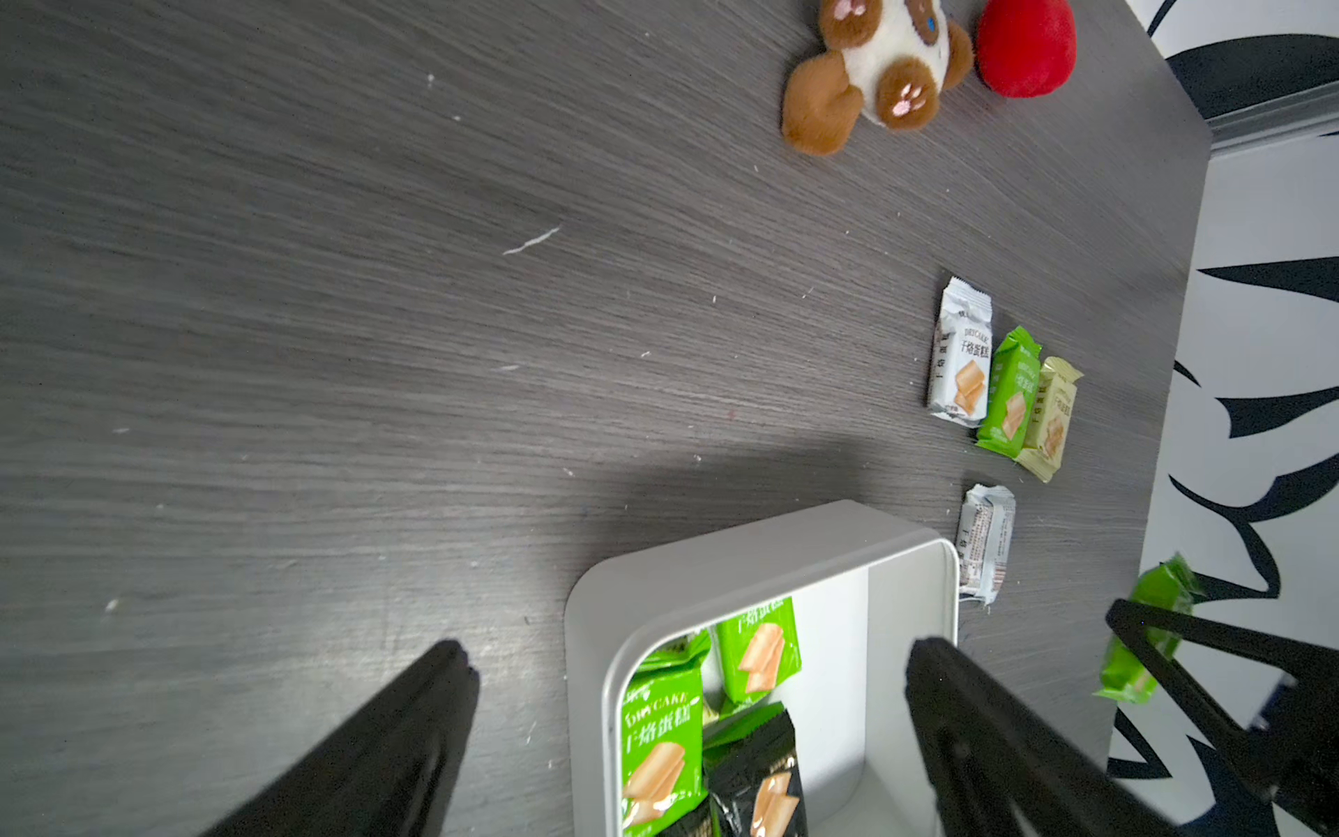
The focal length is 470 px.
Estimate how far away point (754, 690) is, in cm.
21.7
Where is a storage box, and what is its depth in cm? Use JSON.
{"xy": [848, 556], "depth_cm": 20.0}
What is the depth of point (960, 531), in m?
0.333
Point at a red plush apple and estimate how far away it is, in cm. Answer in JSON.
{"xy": [1025, 30], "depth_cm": 27.9}
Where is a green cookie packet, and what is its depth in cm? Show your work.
Pixel: (1015, 364)
Endpoints: (998, 452), (1024, 329)
Span in pixels = √((1024 - 998)² + (452 - 329)²) = 126 px
Actual span ≈ 8.4 cm
Distance = focal length · actual span / span in pixels = 470 · 8.4 / 126 = 31.3 cm
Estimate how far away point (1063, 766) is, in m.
0.063
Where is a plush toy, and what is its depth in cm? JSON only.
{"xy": [899, 54], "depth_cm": 21.8}
